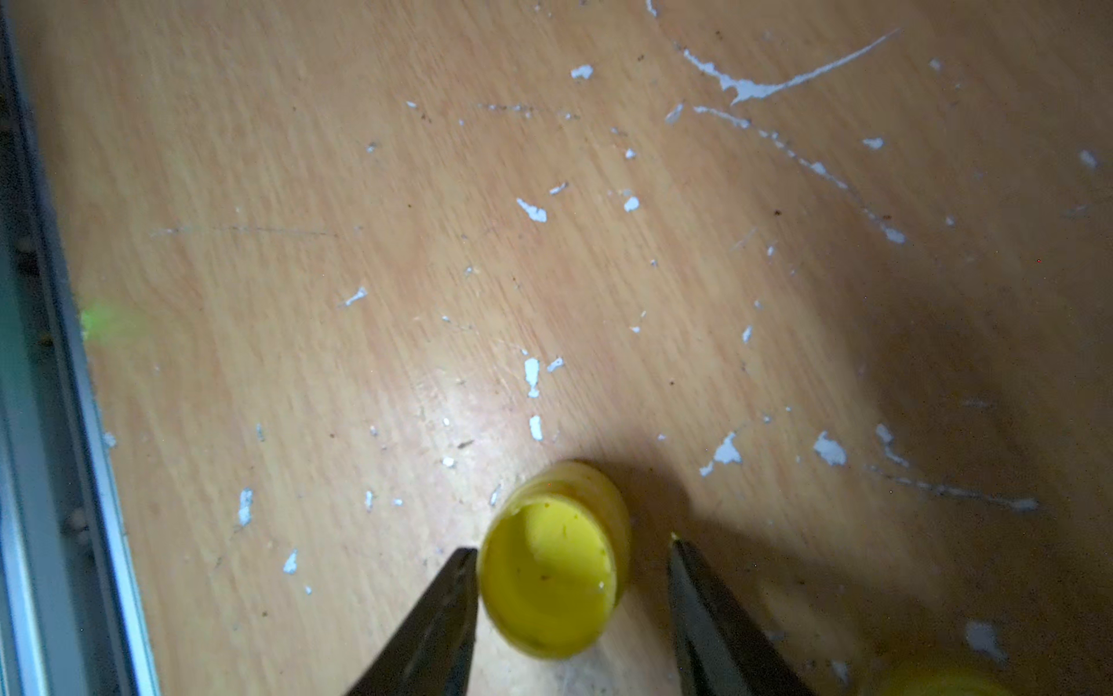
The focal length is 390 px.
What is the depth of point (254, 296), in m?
0.14
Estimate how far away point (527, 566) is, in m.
0.09
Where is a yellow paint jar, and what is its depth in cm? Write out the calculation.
Location: (554, 554)
Edge pixels: (491, 525), (622, 593)
Span in pixels = √((622 − 491)² + (593 − 525)²) = 148 px
True span ≈ 3.1 cm
Distance = focal length × true span ÷ span in pixels = 390 × 3.1 ÷ 148 = 8.2 cm
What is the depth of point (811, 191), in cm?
11.0
